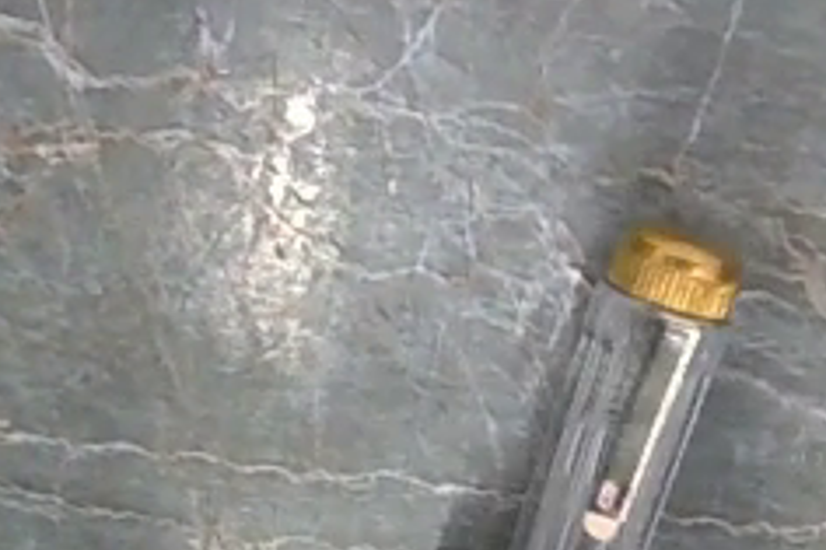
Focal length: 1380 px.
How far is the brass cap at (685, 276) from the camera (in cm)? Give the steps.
Real span: about 1.3 cm
Edges: (618, 251), (733, 294)
Span in the image = sqrt((733 - 618)^2 + (294 - 251)^2) = 123 px
Depth = focal length * real span / span in the image = 1380 * 1.3 / 123 = 14.6 cm
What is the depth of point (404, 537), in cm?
15.7
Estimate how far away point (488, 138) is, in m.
0.14
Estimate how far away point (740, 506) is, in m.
0.15
